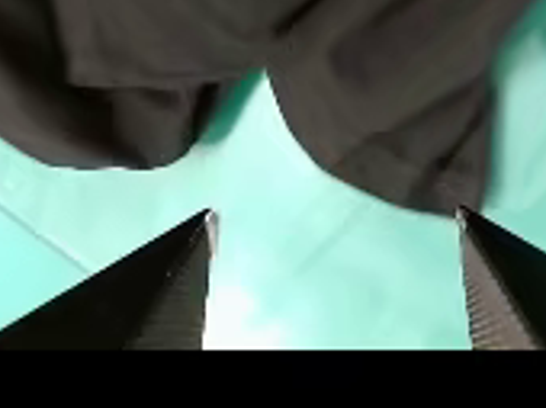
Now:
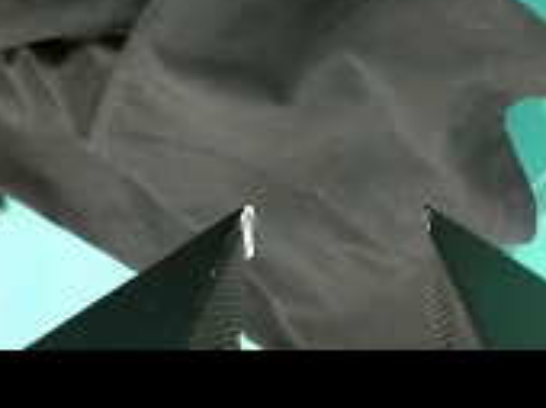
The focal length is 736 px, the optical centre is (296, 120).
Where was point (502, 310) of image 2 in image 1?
on the gripper
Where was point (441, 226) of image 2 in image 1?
on the gripper
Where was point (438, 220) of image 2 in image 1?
on the gripper
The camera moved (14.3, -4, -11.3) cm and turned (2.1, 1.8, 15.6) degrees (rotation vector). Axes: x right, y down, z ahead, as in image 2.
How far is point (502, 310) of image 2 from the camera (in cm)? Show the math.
Same point in image 1: it moves with the camera, so can't triangulate
Depth: about 11.4 cm
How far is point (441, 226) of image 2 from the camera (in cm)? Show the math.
Same point in image 1: it moves with the camera, so can't triangulate
Depth: about 15.3 cm
